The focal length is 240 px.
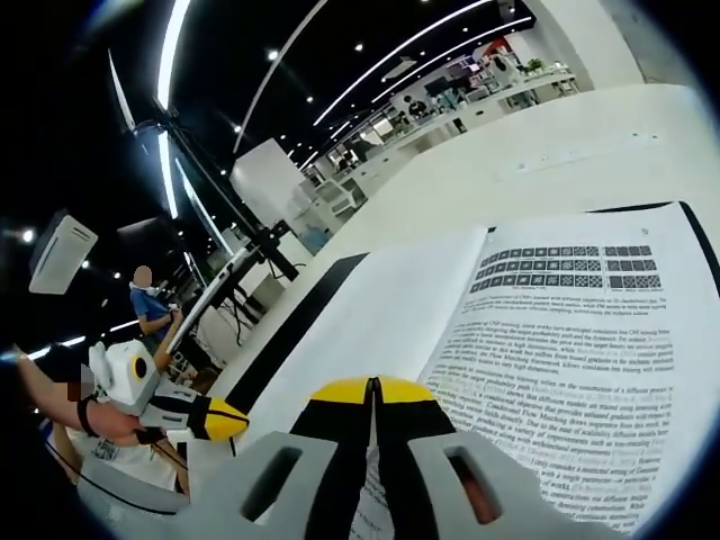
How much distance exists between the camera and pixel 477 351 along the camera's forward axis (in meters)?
0.112

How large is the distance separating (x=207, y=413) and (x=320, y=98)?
5487 millimetres

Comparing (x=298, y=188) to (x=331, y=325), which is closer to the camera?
(x=331, y=325)

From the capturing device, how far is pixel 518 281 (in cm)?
12.6

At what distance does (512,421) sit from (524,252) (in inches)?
4.39

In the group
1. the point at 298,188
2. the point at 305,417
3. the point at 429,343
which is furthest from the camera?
the point at 298,188

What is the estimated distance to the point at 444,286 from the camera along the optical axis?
173 mm

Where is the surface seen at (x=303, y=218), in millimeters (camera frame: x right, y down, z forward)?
(-1180, -1010, 4066)

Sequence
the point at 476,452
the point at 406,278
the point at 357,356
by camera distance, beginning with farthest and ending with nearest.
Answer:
1. the point at 406,278
2. the point at 357,356
3. the point at 476,452

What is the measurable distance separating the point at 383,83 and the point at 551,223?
6386mm

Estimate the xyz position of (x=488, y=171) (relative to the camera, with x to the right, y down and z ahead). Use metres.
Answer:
(0.183, -0.159, 0.308)

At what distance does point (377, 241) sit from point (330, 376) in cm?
23.7

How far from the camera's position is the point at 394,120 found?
479.6 centimetres

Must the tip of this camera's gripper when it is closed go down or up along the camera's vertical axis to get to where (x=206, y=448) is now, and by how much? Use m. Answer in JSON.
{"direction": "down", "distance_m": 0.179}

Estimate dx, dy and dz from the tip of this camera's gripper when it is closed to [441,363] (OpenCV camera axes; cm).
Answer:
(3.6, -1.2, -0.4)

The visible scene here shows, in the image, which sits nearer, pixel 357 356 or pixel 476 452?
pixel 476 452

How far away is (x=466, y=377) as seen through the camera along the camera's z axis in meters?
0.105

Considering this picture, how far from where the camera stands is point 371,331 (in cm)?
19.2

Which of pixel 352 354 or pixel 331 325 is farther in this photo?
pixel 331 325

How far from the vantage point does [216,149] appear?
3.204 meters

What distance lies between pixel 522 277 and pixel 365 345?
12.6cm

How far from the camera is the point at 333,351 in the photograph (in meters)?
0.203

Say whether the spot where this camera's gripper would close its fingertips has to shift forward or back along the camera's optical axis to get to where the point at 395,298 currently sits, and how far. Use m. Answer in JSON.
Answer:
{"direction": "forward", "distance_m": 0.082}

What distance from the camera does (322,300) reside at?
0.329m

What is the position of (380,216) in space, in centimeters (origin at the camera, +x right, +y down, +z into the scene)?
(2.4, -12.0, 47.8)

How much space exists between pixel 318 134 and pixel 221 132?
98.72 inches

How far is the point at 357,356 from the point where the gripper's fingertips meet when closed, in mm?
55
